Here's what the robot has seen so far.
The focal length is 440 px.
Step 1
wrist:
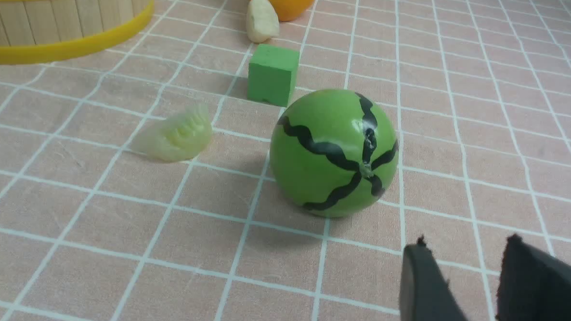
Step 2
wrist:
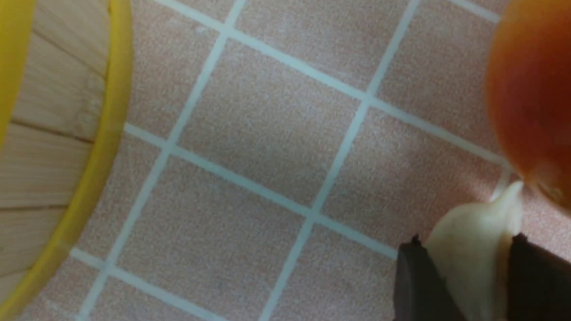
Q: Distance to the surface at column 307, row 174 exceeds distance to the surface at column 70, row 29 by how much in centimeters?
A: About 3.3 centimeters.
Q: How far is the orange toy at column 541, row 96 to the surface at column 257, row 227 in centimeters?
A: About 8.4 centimeters.
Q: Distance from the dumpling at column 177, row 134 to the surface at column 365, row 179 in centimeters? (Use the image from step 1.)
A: About 13.2 centimeters.
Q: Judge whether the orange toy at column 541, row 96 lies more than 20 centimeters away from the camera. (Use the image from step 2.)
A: Nope.
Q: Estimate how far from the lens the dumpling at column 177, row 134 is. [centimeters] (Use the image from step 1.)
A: About 29.4 centimeters.
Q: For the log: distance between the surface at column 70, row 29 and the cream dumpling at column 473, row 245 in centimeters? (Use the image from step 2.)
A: About 11.5 centimeters.
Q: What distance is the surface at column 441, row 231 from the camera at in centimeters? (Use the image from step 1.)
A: About 28.1 centimeters.
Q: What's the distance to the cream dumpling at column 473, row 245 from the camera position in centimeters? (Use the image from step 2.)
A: About 11.5 centimeters.
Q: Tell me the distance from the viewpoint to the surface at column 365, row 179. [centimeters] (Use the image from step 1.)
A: About 23.5 centimeters.
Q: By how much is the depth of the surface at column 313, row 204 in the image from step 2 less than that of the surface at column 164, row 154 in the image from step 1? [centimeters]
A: 15.7 centimeters.
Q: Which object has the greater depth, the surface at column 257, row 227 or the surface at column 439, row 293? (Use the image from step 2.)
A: The surface at column 257, row 227.
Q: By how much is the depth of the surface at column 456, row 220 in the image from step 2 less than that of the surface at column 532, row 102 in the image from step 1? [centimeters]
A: 29.3 centimeters.
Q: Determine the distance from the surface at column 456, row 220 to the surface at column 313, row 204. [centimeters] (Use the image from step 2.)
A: About 4.2 centimeters.
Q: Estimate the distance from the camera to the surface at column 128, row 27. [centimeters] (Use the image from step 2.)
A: About 13.9 centimeters.
